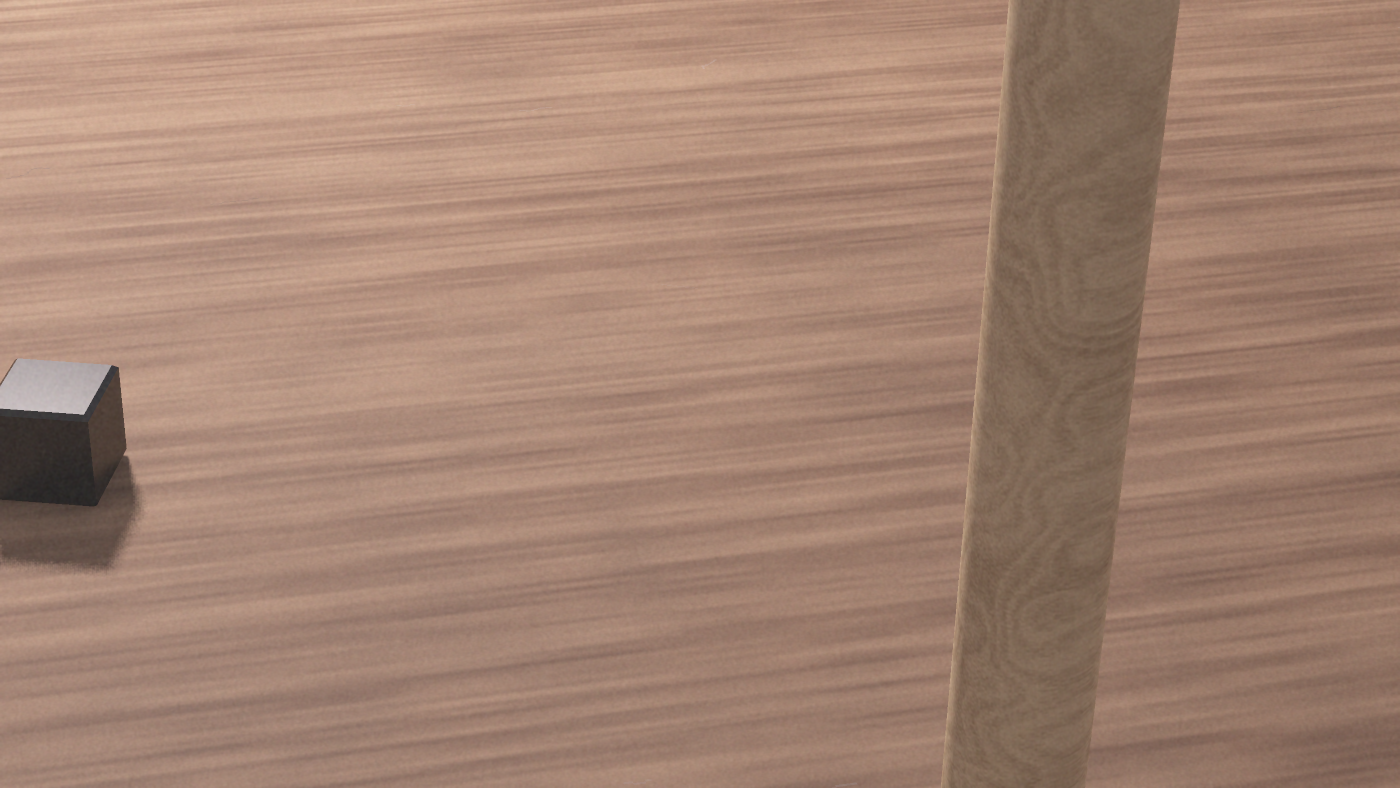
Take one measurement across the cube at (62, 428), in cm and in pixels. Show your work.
Physical size: about 3.6 cm
Edge pixels: (57, 503), (67, 362)
Size in the image = sqrt((67 - 57)^2 + (503 - 362)^2) = 141 px
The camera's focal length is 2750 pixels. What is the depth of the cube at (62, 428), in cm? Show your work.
Distance = focal length * physical size / size in the image = 2750 * 3.6 / 141 = 70.2 cm
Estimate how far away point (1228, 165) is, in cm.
88.5
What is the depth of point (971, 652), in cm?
43.0
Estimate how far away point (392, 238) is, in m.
0.83
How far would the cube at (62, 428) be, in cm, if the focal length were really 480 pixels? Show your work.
Distance = focal length * physical size / size in the image = 480 * 3.6 / 141 = 12.3 cm
